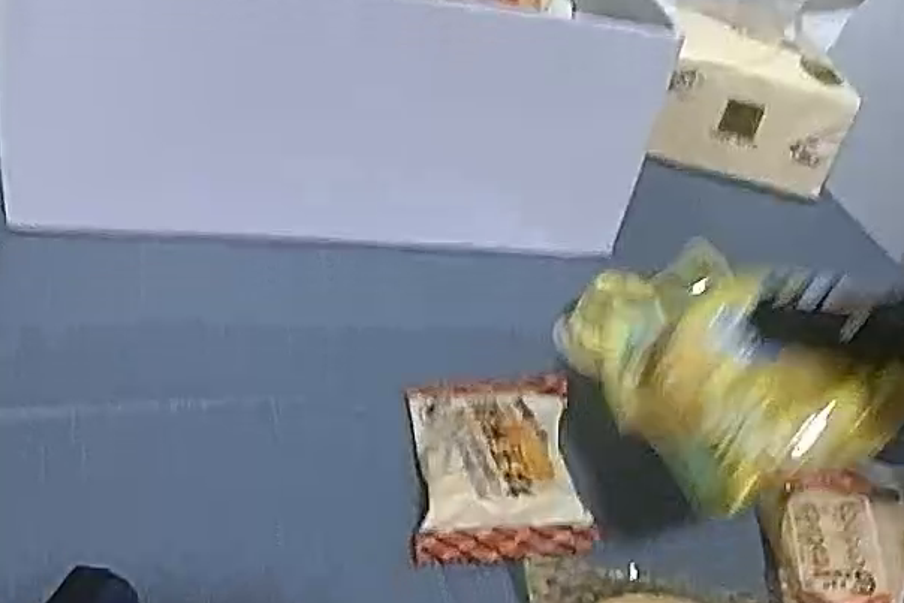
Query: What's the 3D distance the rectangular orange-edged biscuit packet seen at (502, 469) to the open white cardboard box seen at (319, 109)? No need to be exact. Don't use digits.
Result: sixteen centimetres
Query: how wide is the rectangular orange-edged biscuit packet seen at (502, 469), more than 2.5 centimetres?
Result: yes
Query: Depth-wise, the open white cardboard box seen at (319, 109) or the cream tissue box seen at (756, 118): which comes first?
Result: the open white cardboard box
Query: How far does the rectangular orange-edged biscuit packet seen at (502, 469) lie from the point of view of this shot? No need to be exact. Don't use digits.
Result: thirty centimetres
